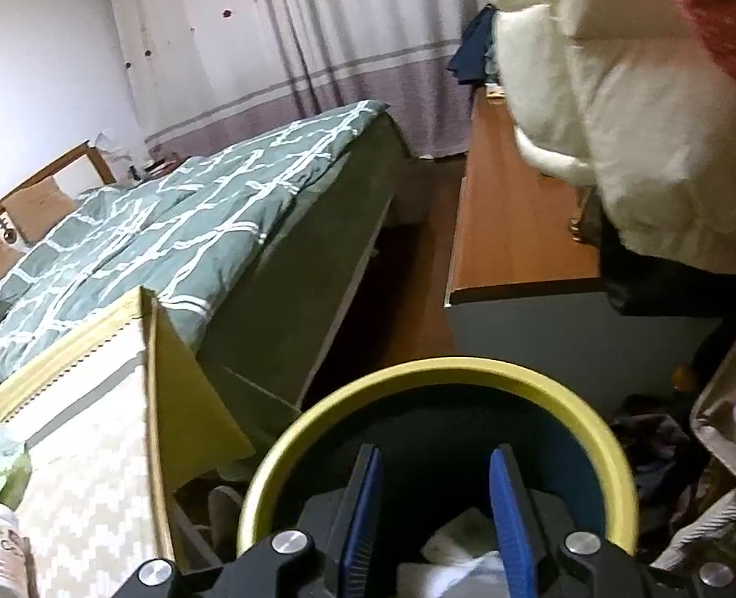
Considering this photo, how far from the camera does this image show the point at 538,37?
235 millimetres

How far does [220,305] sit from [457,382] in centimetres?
64.4

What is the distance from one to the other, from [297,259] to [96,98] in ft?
9.488

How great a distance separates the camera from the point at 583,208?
1.900 feet

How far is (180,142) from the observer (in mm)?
3193

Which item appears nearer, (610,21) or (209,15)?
(610,21)

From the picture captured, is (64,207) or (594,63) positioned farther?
(64,207)

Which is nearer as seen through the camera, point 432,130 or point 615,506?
point 615,506

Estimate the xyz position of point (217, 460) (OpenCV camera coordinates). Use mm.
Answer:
(-239, 239, 628)

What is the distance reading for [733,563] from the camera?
0.754 ft

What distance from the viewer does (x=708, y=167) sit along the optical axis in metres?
0.157

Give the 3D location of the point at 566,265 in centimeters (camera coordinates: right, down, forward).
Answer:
(27.2, -5.0, 57.4)

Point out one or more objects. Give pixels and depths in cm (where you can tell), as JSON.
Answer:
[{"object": "small white bottle", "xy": [0, 554]}, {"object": "bin", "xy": [440, 376], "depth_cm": 31.1}]

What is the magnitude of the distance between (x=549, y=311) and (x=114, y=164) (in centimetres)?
337.2

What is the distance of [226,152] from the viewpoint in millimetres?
2147

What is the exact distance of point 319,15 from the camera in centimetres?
250.7

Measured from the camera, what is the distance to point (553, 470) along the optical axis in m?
0.273

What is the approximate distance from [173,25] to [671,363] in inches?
141.79
